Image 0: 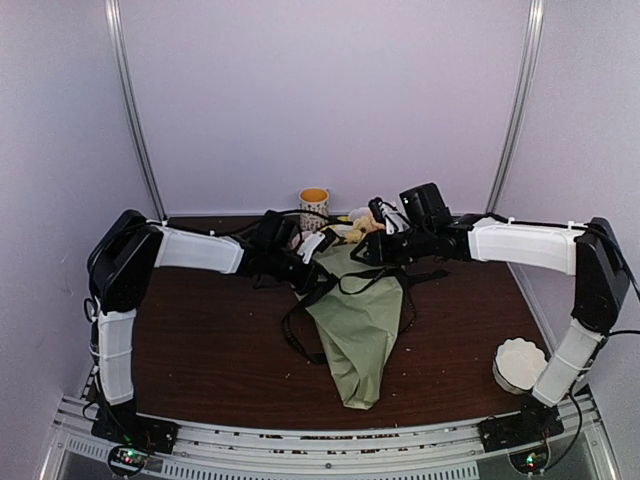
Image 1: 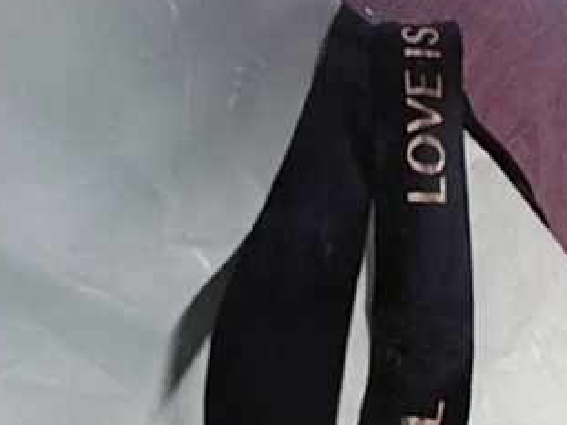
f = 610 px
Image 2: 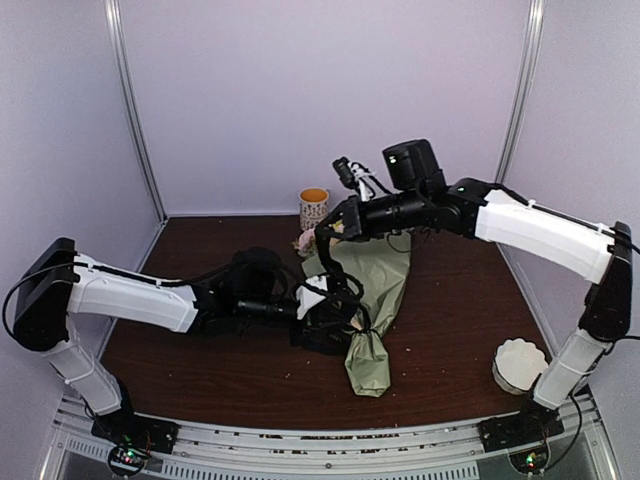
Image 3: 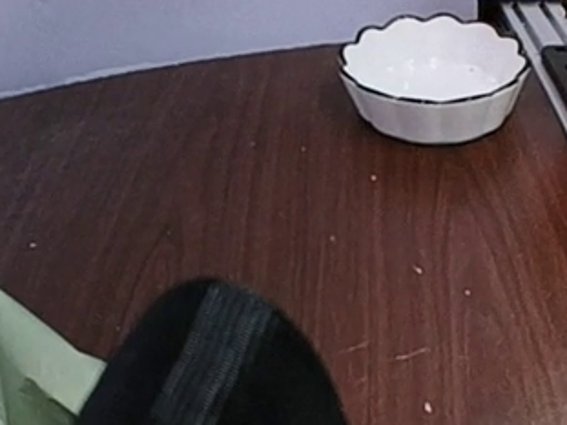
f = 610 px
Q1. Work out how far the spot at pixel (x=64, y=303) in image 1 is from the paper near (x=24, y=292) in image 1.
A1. 0.8 centimetres

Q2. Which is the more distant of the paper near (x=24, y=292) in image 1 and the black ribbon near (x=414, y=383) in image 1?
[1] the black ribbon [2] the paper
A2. [1] the black ribbon

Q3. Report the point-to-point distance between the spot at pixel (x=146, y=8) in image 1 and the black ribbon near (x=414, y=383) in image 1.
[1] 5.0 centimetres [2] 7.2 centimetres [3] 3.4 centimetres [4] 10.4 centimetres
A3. [4] 10.4 centimetres

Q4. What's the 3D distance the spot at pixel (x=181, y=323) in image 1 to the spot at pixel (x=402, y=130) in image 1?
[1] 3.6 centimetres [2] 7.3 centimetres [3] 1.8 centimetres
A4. [2] 7.3 centimetres

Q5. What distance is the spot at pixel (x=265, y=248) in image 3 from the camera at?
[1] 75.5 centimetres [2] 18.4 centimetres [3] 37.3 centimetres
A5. [3] 37.3 centimetres

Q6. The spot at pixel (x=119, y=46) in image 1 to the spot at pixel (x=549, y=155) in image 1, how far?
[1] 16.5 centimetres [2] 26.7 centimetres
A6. [2] 26.7 centimetres

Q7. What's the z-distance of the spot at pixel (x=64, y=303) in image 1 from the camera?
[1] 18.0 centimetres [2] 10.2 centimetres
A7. [2] 10.2 centimetres

